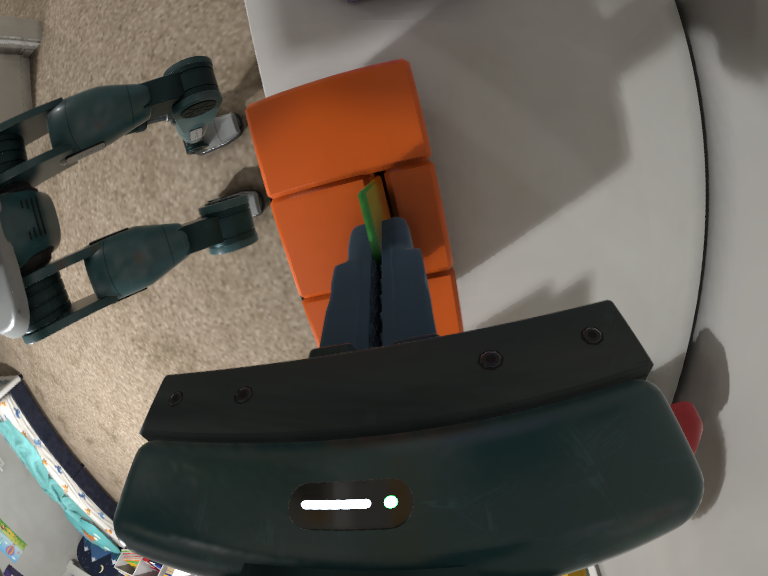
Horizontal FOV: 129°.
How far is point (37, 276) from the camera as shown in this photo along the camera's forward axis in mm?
330

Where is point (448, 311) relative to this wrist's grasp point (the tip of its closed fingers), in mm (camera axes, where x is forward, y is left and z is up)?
(40, -37, -35)

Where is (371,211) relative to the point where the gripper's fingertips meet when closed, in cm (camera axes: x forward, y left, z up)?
(-3.1, 0.4, 0.6)

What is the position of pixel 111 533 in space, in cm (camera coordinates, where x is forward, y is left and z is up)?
(189.3, 259.3, -233.6)

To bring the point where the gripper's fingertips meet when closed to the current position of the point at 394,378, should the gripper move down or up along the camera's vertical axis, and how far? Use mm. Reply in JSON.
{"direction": "down", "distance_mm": 38}

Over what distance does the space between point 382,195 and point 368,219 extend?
0.065 m

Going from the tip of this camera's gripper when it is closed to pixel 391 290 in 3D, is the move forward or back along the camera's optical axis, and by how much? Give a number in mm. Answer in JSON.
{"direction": "back", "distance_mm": 47}

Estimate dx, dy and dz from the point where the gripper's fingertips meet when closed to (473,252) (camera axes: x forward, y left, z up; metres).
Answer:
(0.133, -0.077, 0.009)

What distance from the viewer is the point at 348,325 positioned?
95mm

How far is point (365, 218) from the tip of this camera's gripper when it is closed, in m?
0.034

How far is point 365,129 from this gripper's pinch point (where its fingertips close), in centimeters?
5.8

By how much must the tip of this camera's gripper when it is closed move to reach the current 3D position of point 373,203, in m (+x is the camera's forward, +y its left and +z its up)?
(-0.020, 0.004, 0.012)

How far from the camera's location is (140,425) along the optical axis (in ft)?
4.998

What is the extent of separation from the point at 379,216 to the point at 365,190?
0.080 feet

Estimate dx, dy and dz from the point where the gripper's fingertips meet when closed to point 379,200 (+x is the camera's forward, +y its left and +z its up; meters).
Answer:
(0.005, 0.002, 0.020)

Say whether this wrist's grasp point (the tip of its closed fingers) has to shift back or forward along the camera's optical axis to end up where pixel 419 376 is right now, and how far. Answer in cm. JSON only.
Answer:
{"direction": "back", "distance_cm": 9.1}

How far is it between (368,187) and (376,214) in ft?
0.037

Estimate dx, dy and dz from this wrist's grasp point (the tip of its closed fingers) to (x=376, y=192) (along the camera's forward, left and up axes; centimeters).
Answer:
(-0.1, 0.3, 2.2)

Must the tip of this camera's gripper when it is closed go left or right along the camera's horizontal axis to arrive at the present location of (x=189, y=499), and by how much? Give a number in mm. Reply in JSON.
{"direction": "left", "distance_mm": 34}

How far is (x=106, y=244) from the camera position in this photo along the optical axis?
0.420 meters
